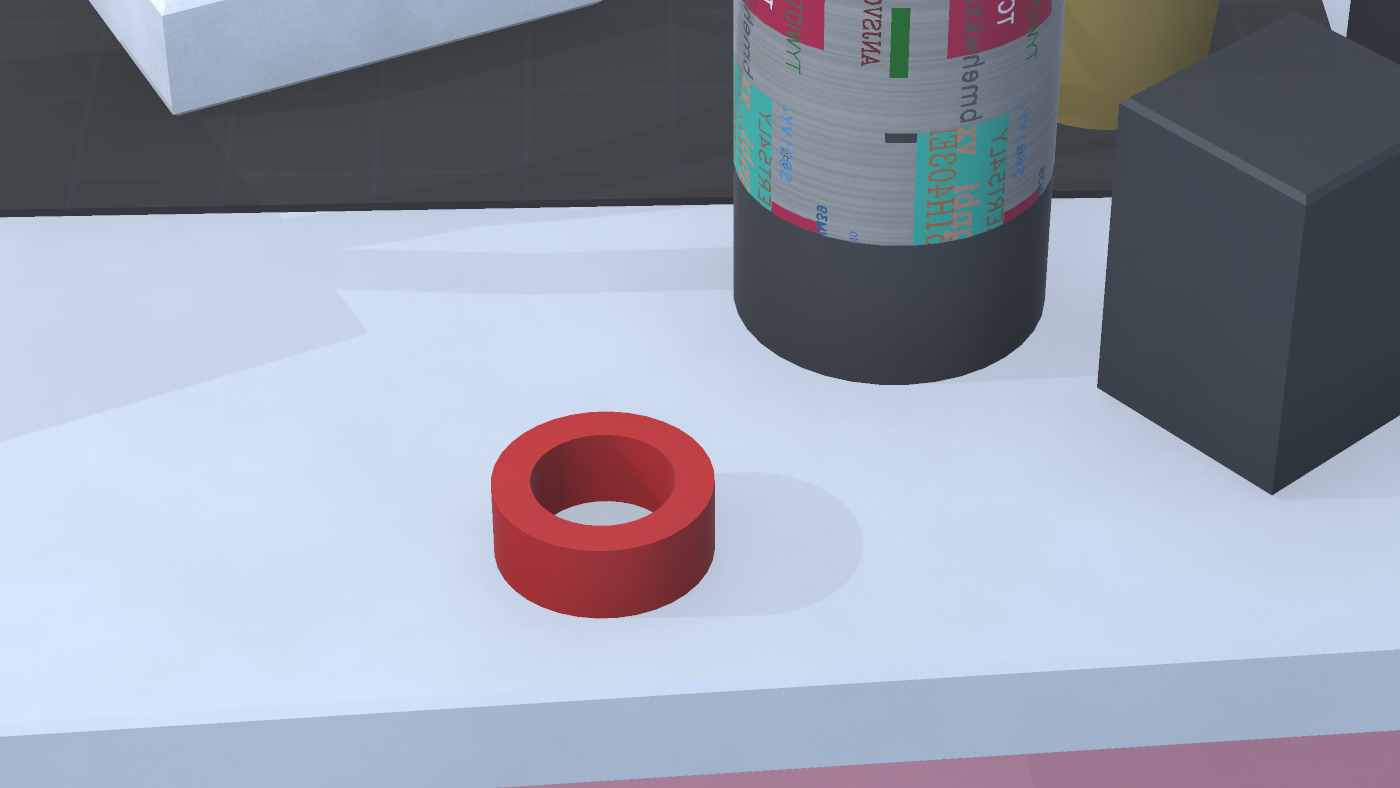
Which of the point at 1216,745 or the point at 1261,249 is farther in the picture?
the point at 1216,745

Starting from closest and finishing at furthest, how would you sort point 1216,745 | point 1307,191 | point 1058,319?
point 1307,191 < point 1058,319 < point 1216,745

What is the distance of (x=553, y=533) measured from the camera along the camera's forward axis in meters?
0.777

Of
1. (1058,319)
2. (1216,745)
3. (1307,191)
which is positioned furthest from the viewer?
(1216,745)

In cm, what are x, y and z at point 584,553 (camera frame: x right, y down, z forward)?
(-2.5, 3.4, 77.3)

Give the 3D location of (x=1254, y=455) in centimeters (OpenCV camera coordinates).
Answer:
(12.5, 1.4, 81.4)

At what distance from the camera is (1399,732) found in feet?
6.350

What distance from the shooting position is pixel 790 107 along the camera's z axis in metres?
0.815

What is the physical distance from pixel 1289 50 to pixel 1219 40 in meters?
0.156

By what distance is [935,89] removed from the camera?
2.630 ft

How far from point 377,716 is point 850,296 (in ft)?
0.511

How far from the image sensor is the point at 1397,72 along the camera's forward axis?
806 mm

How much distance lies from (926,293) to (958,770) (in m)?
1.104

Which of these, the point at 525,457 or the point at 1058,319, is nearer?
the point at 525,457

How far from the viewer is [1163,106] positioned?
795 mm

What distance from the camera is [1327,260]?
783 mm

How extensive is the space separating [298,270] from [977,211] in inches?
6.87

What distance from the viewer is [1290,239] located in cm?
77.5

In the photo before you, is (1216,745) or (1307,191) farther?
(1216,745)

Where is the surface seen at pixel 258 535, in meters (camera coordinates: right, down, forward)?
(-0.099, 0.032, 0.807)

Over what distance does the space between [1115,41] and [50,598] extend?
307 millimetres

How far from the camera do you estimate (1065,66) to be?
0.923 m

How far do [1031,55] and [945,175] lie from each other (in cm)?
3.3
